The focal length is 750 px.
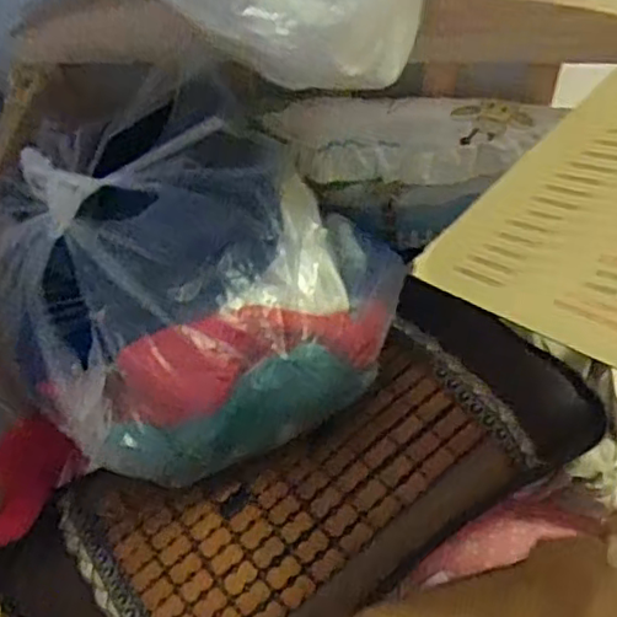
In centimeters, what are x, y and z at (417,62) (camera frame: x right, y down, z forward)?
(9.4, -21.2, 65.2)

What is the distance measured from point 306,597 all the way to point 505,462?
20.4 centimetres

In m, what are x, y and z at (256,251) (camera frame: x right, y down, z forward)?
(-0.041, -0.045, 0.590)

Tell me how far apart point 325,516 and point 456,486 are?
0.381 feet

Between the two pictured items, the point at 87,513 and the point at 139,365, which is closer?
the point at 139,365

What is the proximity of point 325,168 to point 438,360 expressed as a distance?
0.693 ft

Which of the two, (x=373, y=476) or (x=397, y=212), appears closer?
(x=373, y=476)

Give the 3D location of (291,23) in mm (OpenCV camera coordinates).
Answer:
(-9, -150, 401)

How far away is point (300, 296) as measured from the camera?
60.0 centimetres

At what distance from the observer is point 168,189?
0.59m

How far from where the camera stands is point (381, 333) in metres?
0.68

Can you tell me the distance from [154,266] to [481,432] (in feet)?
1.02

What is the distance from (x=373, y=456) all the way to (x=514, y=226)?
0.789 ft

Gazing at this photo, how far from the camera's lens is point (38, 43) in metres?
0.69

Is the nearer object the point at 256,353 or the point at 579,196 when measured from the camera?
the point at 579,196

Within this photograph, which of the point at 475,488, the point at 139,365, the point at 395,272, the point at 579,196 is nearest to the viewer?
the point at 579,196

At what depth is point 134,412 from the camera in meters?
0.58

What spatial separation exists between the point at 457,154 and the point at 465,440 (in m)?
0.26

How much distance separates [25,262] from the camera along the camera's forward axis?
59.2 cm

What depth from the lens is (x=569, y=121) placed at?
1.896 ft

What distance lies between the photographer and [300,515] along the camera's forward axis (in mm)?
635

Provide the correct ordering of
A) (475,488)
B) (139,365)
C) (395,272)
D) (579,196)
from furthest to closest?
(395,272)
(475,488)
(139,365)
(579,196)

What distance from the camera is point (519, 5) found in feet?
2.00
